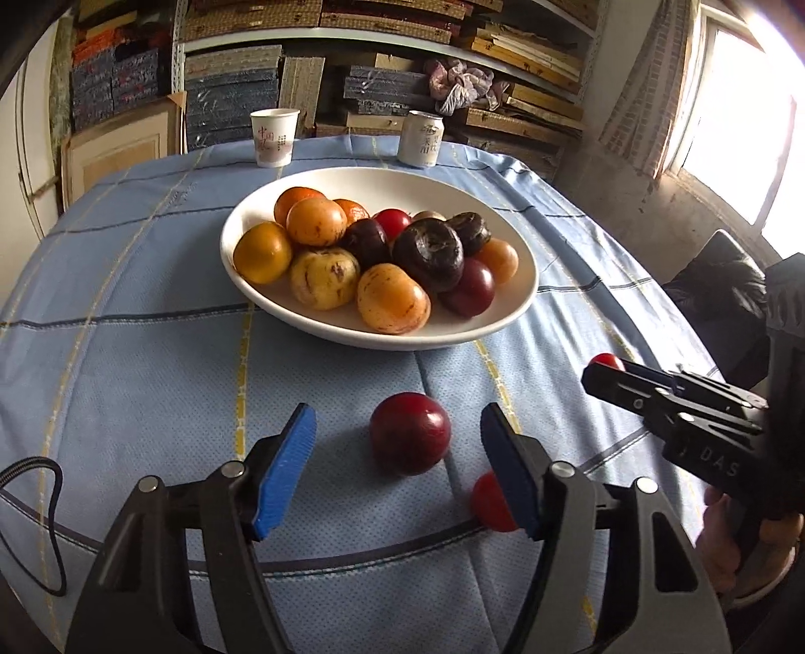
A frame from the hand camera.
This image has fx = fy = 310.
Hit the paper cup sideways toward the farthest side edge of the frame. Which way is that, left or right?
right

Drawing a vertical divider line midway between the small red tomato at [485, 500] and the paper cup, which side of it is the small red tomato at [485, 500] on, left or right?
right

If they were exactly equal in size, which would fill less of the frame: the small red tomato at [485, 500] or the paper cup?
the paper cup

